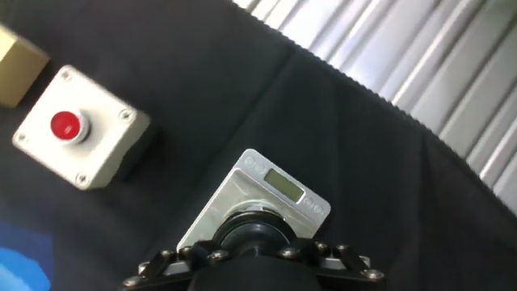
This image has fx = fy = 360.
Order the base plate and the red button by distance to the camera: which is closest?

red button

Between the base plate at (275, 185) and the red button at (76, 132), how far is it? [cm] Number only.

18.7

open gripper how much for the red button? [cm] Number only.

2.3

